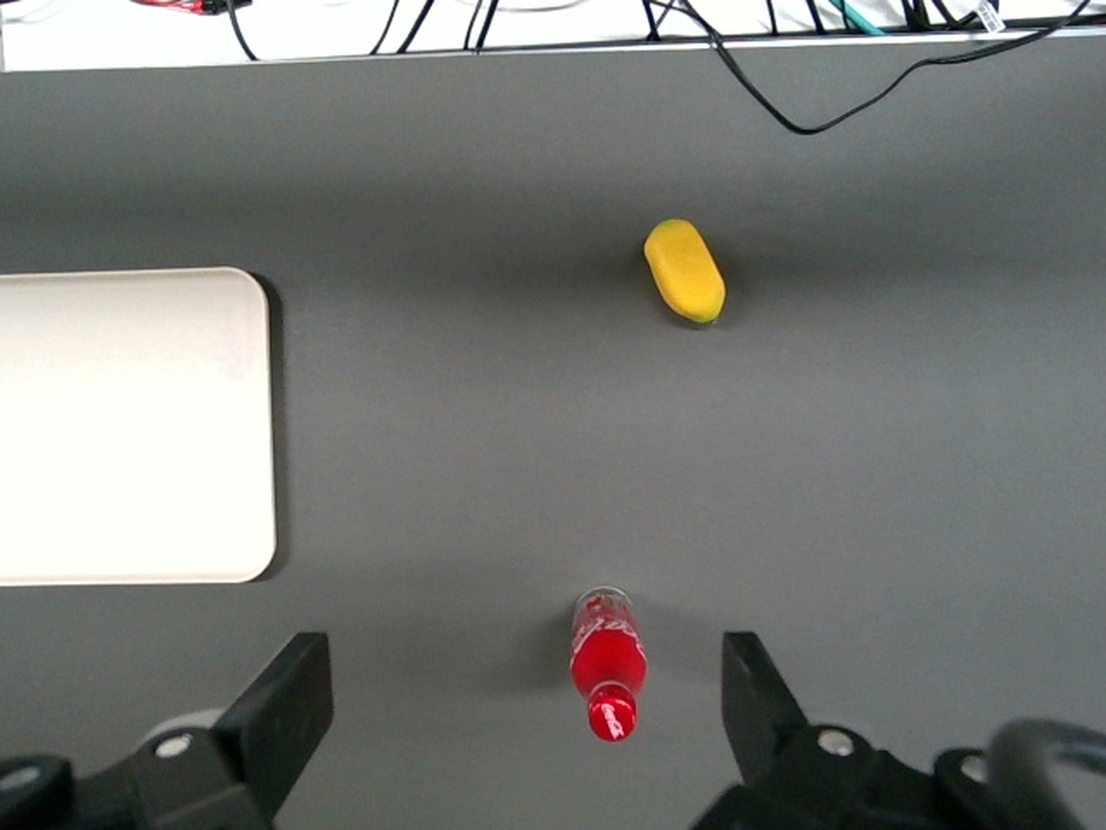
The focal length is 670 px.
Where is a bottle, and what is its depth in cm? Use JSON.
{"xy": [609, 664], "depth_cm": 41.3}
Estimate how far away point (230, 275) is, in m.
0.562
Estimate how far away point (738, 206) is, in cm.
55.0
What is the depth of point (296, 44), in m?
0.563
